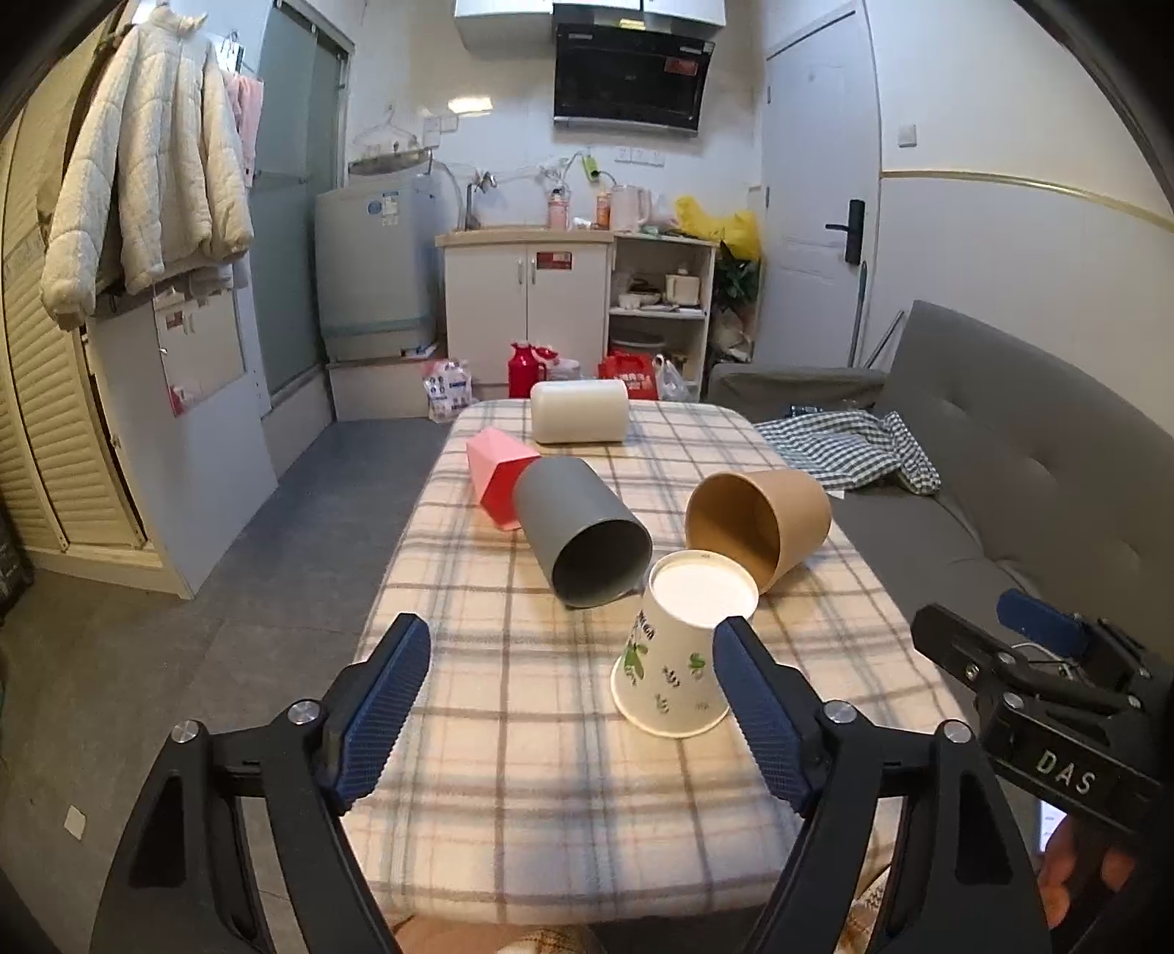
**How wide is the cream cup at <580, 412>, so I know how far to open the claw, in inches? A rough figure will do. Reply in plain English.**
The cream cup at <580, 412> measures 3 inches across.

**Can you tell me which is farther away, the pink box at <496, 470> or the plaid table at <514, 771>? Reply in plain English.**
For the pink box at <496, 470> versus the plaid table at <514, 771>, the deeper object is the pink box.

**From end to end, how long is the cream cup at <580, 412>, in inches? A rough figure will do. Reply in plain English.**
The object referred to as the cream cup at <580, 412> is roughly 4 inches long.

**Compute the depth of the cream cup at <580, 412> in camera coordinates. [inches] A rough figure will do. Reply in plain English.**
The distance between the camera and the cream cup at <580, 412> comes out to 19 inches.

